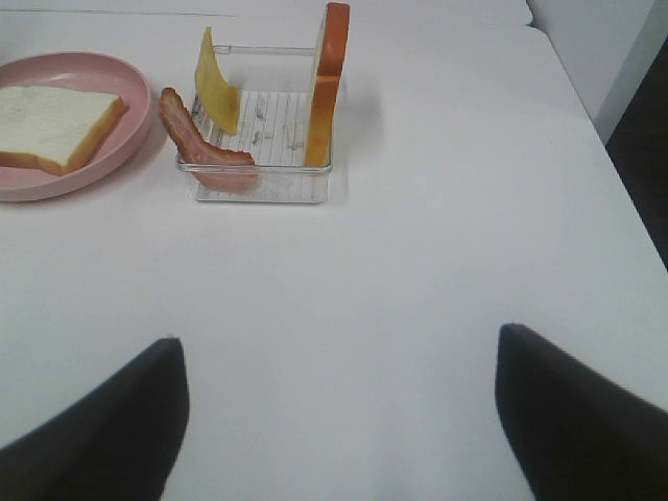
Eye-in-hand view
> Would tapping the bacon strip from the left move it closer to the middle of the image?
yes
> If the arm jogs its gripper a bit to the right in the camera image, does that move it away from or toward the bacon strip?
away from
